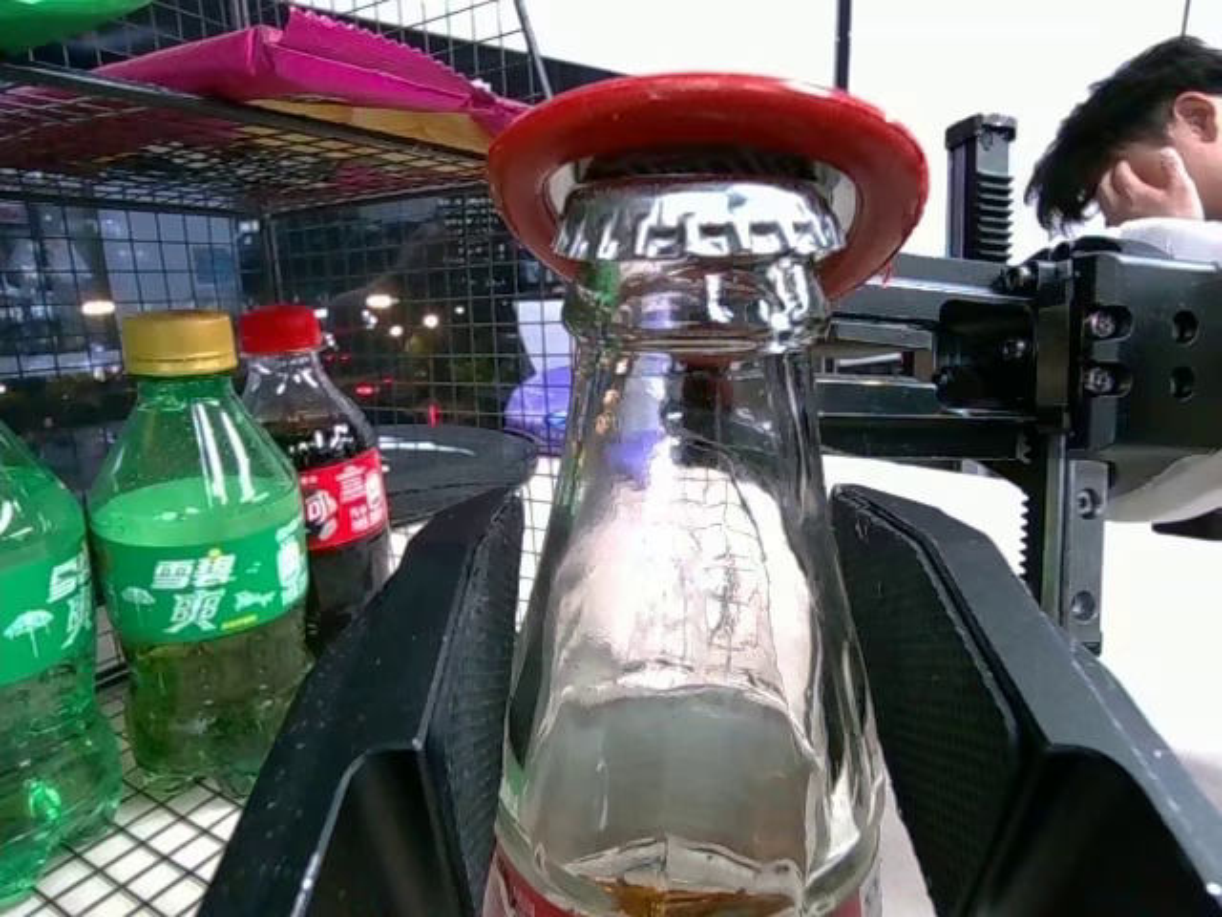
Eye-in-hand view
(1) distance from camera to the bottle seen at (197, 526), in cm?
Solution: 22.4cm.
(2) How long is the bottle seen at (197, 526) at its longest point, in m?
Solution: 0.160m.
